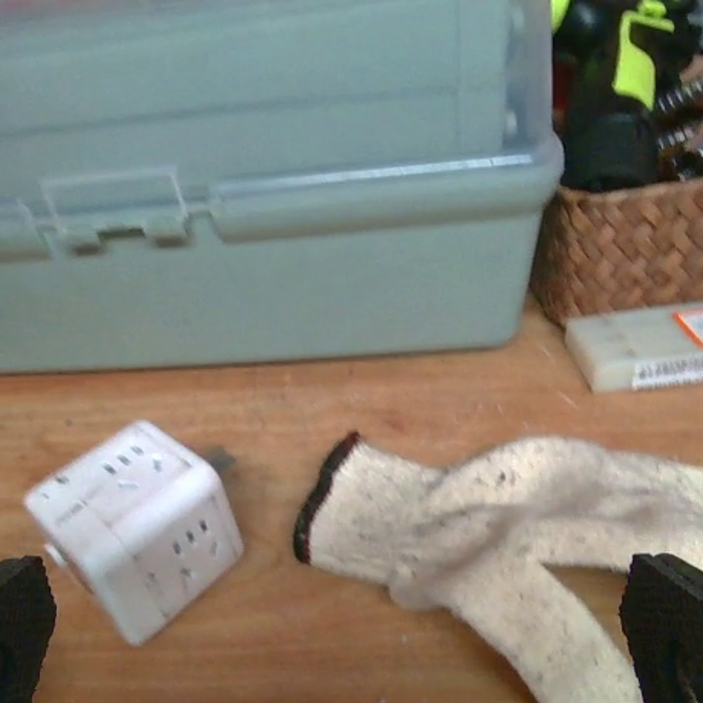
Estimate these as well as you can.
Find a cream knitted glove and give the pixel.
x=552, y=529
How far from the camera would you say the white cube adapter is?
0.210 m
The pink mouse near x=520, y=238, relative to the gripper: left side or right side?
The camera can't see the pink mouse from here.
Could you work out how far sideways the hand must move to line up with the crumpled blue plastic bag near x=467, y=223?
I don't see a crumpled blue plastic bag.
